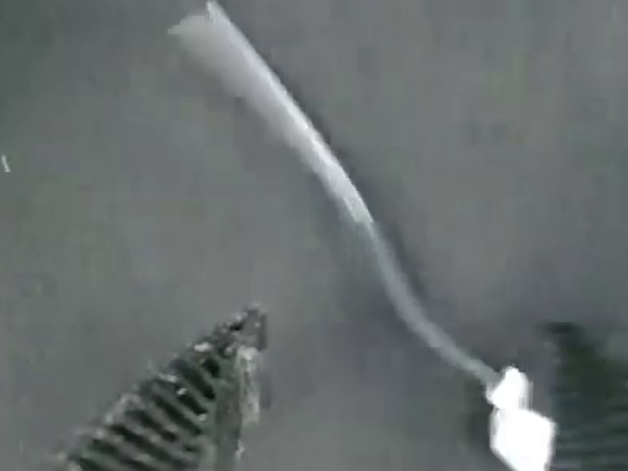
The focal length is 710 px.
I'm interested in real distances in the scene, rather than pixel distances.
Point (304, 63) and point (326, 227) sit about 45 mm from each other.
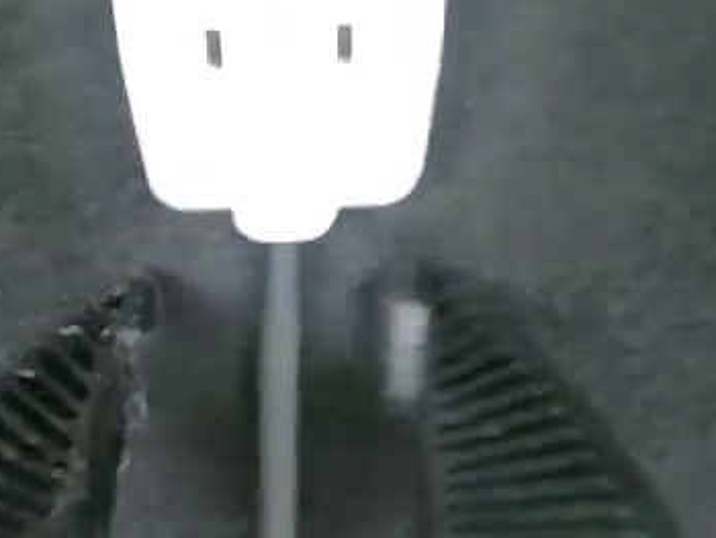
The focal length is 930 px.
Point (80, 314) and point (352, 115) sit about 44 mm from each other.
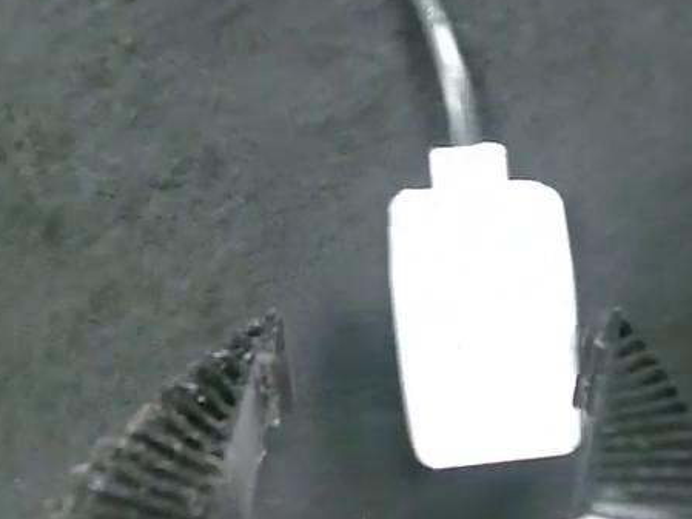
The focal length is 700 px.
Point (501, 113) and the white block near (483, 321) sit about 43 mm from each other.
